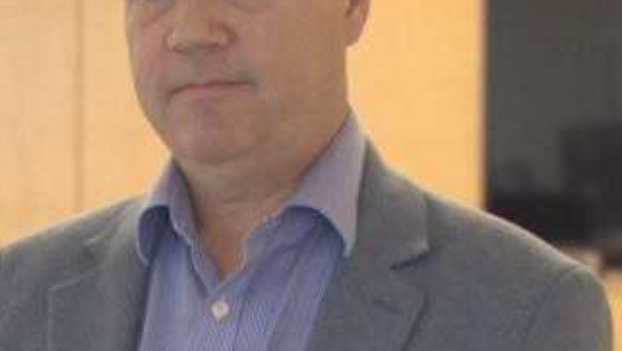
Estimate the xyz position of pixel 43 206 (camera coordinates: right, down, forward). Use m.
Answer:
(-0.88, 0.10, 6.57)

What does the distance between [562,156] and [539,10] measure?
428mm

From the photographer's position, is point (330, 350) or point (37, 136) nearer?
point (330, 350)

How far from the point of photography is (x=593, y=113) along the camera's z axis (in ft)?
19.2

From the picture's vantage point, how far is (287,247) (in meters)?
1.59

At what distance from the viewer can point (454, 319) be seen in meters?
1.51

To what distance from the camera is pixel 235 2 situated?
5.00ft

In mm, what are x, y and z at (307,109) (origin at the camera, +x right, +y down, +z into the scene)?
(-3, -51, 1563)

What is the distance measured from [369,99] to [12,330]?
452 cm

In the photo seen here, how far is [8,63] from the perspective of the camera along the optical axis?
6.62m

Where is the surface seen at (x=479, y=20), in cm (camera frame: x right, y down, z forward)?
(50, -46, 601)

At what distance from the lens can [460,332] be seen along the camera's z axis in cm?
150

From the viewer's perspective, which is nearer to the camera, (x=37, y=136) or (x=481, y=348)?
(x=481, y=348)

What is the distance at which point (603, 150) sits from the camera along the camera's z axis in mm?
5847

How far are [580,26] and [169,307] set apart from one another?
436 centimetres

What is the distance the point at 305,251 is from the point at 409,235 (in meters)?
0.09

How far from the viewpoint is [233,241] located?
163 centimetres

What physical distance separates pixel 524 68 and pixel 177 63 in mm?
4441

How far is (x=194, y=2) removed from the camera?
1519mm

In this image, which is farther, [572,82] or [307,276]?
[572,82]

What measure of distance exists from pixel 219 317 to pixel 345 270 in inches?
4.2
